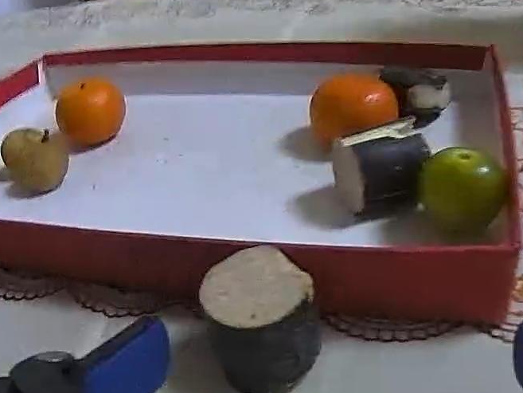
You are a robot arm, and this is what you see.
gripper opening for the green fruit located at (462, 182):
33 millimetres
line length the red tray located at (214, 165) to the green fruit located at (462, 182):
135 millimetres
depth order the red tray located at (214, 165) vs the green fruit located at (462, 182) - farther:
The red tray
